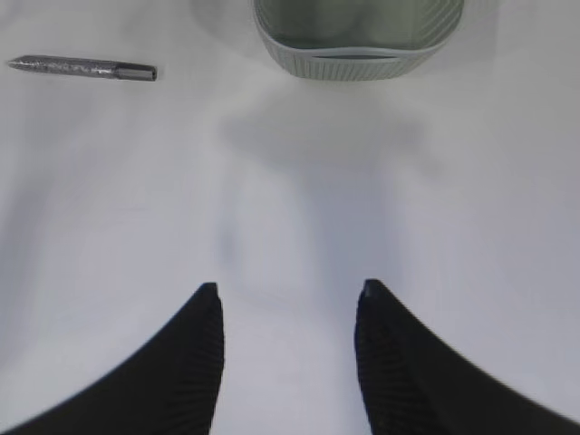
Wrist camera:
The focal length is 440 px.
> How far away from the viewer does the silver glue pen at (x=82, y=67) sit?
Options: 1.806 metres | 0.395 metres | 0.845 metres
0.395 metres
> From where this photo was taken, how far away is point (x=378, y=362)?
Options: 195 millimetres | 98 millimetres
98 millimetres
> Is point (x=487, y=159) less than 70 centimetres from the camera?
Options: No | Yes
Yes
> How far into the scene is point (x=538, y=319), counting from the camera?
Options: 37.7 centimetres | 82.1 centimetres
37.7 centimetres
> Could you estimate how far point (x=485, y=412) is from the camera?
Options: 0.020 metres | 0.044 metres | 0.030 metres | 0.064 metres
0.064 metres
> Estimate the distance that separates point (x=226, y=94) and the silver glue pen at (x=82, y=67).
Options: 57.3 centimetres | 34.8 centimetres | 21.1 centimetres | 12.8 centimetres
12.8 centimetres
